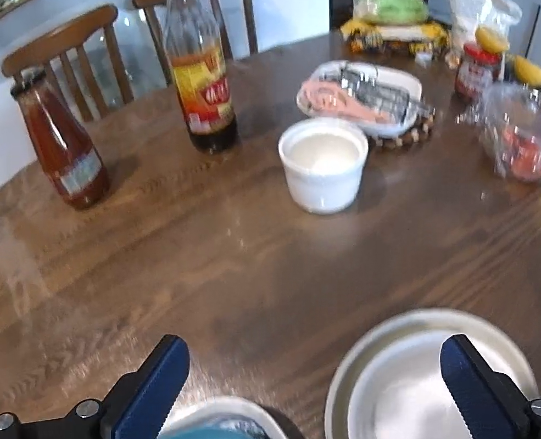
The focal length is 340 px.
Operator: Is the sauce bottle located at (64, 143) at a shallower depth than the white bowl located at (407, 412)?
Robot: no
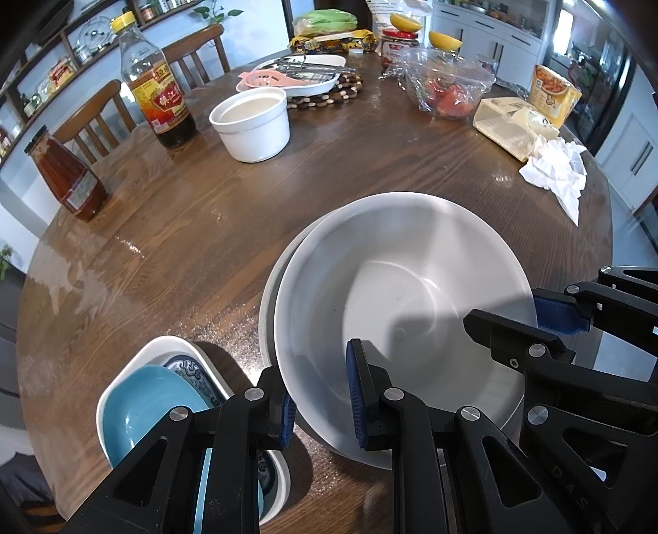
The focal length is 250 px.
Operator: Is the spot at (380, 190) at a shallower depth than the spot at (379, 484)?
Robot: no
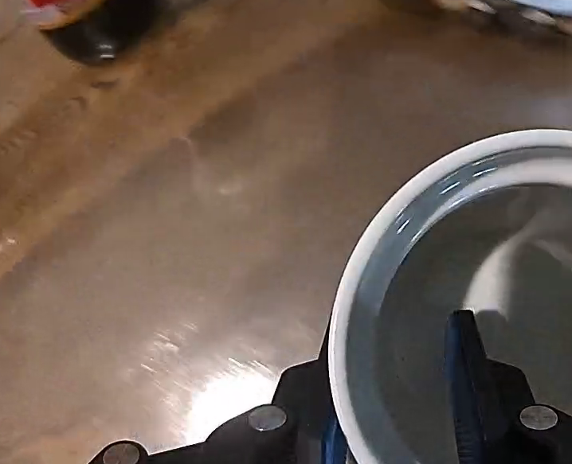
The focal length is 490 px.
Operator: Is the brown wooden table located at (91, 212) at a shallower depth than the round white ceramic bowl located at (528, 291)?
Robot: no
